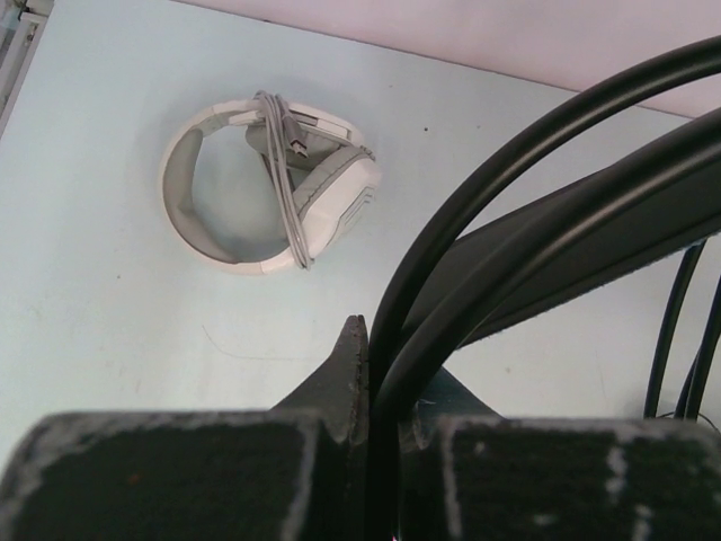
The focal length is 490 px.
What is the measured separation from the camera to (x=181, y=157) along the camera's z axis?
0.476m

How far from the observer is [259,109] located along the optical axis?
46.2 cm

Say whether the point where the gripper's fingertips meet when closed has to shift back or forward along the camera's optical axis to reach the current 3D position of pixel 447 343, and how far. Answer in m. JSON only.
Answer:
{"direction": "back", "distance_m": 0.066}

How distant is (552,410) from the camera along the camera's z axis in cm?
50.3

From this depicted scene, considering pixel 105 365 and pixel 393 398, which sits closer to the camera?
pixel 393 398

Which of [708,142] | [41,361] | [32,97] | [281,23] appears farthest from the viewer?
[281,23]

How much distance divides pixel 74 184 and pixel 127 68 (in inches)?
5.82

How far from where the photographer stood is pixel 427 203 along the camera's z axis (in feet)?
1.814

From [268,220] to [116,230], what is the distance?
0.486ft

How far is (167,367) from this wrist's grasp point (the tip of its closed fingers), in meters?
0.376

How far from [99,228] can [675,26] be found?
0.659 m

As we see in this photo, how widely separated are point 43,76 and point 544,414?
643mm

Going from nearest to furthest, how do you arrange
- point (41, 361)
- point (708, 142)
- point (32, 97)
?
point (708, 142) → point (41, 361) → point (32, 97)

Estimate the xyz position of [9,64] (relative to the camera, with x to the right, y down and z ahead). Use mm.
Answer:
(-379, -223, 548)

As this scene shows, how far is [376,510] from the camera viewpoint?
0.086 m

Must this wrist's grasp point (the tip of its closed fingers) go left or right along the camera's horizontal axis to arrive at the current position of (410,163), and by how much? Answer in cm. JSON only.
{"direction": "right", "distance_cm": 5.2}

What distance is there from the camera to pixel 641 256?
86 millimetres

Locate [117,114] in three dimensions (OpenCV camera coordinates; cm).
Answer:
(-25.8, -16.7, 53.3)

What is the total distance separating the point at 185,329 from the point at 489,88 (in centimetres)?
46.4

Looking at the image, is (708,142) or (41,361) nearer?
(708,142)

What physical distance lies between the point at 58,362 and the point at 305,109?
0.323 metres

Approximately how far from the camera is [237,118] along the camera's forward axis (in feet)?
1.506

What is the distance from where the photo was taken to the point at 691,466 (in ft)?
0.101

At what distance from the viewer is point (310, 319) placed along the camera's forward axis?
0.497 metres

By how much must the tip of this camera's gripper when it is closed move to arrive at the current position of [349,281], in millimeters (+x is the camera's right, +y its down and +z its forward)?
(-18, -7, 364)

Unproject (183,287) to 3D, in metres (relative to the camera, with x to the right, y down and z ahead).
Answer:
(-0.174, 0.017, 0.489)

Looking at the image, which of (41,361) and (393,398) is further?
(41,361)
